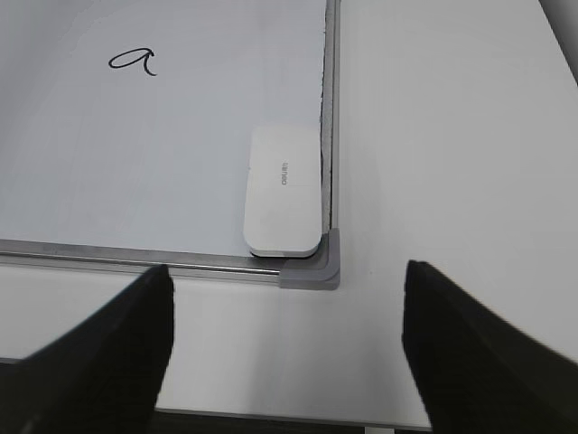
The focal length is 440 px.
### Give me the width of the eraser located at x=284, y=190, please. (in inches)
2.4 inches

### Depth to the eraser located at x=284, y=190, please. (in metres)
0.358 metres

